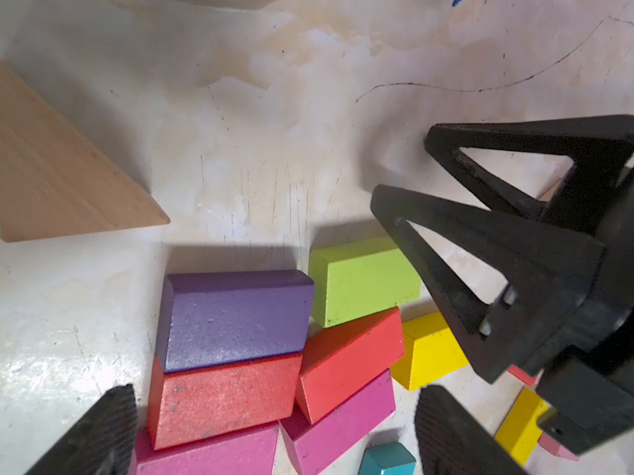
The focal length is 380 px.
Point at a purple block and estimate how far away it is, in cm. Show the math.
Position in the image: (230, 316)
Edge pixels: (159, 324), (309, 318)
Apparent size = sqrt((309 - 159)^2 + (324 - 318)^2) = 150 px
True size: about 6.2 cm
Depth = focal length * true size / apparent size = 380 * 6.2 / 150 = 15.7 cm
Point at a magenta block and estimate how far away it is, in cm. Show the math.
Position in the image: (318, 441)
Edge pixels: (288, 455), (392, 381)
Apparent size = sqrt((392 - 288)^2 + (455 - 381)^2) = 128 px
True size: about 6.3 cm
Depth = focal length * true size / apparent size = 380 * 6.3 / 128 = 18.7 cm
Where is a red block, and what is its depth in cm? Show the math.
Position in the image: (355, 349)
Edge pixels: (297, 392), (400, 316)
Apparent size = sqrt((400 - 297)^2 + (392 - 316)^2) = 128 px
True size: about 6.2 cm
Depth = focal length * true size / apparent size = 380 * 6.2 / 128 = 18.4 cm
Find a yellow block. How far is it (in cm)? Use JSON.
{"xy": [435, 356], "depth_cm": 21.3}
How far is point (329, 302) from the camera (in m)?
0.169
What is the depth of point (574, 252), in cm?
11.2
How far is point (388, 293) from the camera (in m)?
0.187
